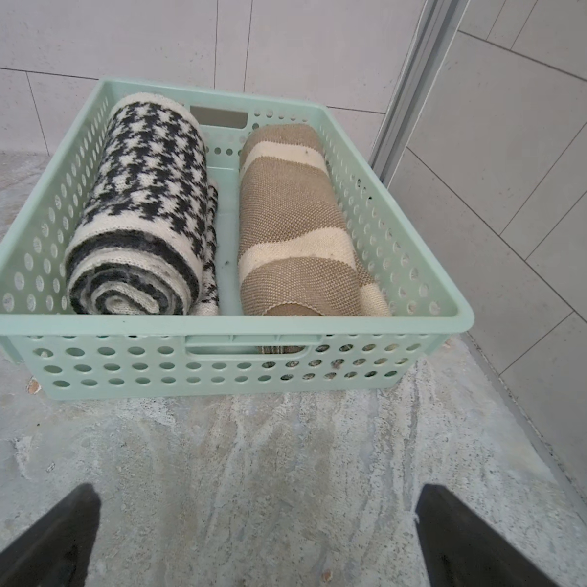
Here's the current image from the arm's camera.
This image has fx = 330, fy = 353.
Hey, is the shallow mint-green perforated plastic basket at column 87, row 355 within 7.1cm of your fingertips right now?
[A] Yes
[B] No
B
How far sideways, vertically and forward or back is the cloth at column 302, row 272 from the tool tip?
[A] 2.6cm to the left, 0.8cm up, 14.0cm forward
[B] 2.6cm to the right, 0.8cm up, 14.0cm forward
B
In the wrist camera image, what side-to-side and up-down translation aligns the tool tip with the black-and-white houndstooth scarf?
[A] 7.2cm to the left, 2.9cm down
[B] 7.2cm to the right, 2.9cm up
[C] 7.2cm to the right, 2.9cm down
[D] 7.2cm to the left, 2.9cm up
D
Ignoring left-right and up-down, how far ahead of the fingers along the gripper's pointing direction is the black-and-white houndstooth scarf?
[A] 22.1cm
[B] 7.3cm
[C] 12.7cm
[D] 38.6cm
C
